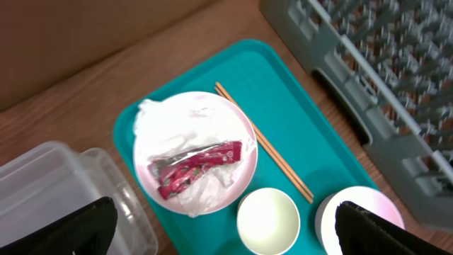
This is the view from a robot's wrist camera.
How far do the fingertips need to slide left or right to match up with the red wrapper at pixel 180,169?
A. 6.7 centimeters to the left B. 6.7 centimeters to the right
A

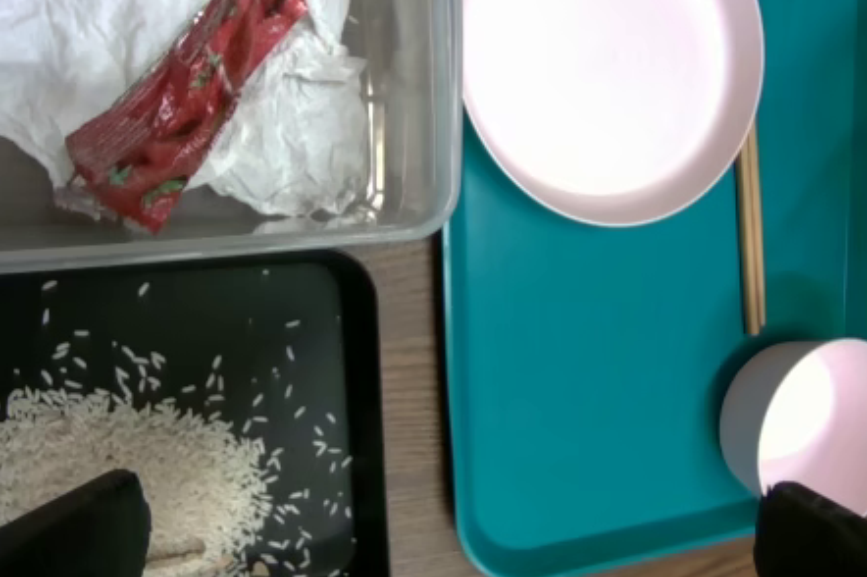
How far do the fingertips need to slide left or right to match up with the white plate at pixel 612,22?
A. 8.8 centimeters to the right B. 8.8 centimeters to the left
A

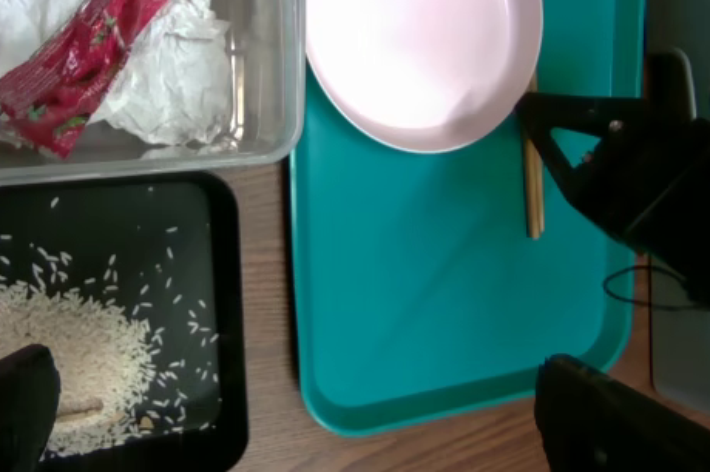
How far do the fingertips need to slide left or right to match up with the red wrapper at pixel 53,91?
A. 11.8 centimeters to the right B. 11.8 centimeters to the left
B

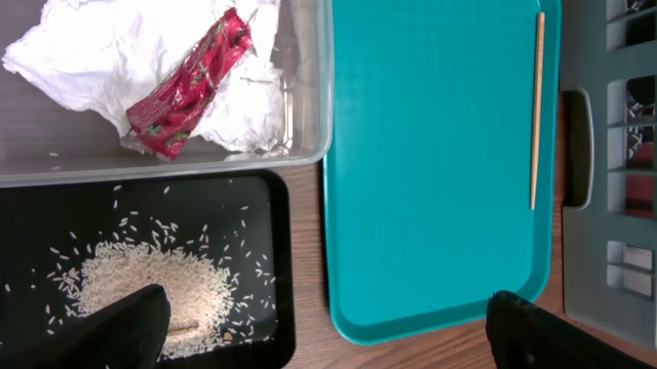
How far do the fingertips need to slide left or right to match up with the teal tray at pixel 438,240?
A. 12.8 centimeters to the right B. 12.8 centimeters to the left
A

